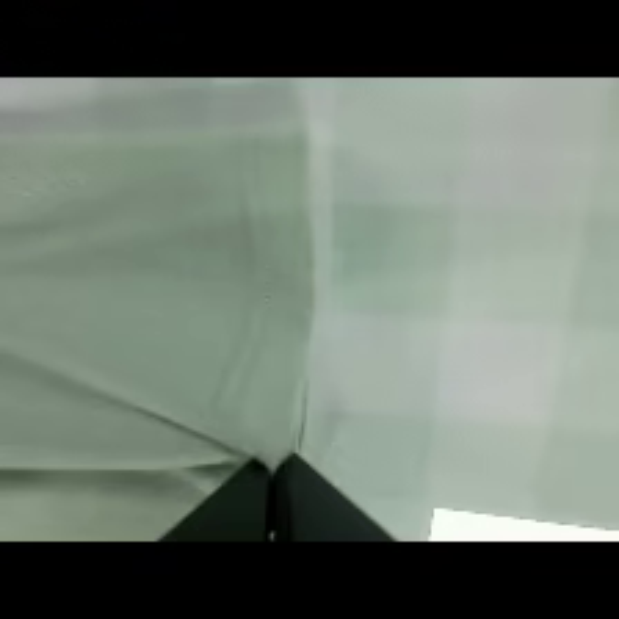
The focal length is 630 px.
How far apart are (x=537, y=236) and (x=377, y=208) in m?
0.054

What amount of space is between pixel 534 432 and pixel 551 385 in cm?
2.1

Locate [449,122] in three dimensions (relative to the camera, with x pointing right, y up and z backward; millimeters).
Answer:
(57, 71, -202)

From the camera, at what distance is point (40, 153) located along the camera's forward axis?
22.6cm

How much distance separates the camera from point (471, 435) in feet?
0.811

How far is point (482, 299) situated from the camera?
0.224m

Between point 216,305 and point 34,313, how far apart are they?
0.073m

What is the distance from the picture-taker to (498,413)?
9.50 inches

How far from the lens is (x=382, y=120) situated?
0.205 meters

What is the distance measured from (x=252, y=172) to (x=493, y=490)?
15.7 centimetres

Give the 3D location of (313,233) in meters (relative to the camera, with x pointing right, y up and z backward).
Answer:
(0.016, 0.039, -0.224)

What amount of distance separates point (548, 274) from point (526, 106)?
56 mm

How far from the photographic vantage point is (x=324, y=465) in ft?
0.860

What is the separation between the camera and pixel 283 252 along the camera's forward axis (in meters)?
0.228

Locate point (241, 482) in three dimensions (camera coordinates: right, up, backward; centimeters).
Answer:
(-0.7, -3.6, -16.6)

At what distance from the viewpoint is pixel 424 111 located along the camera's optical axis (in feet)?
0.663

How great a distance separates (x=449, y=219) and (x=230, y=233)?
7.6 centimetres

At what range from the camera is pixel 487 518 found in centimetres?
26.3
